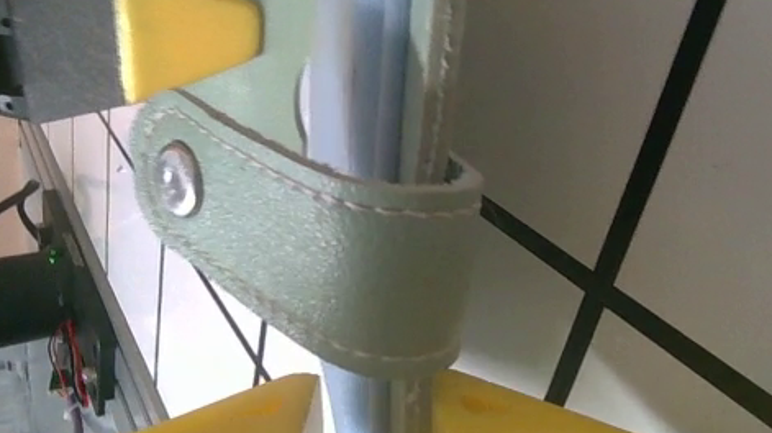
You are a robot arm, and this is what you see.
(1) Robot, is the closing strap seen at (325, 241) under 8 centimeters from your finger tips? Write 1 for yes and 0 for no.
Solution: 1
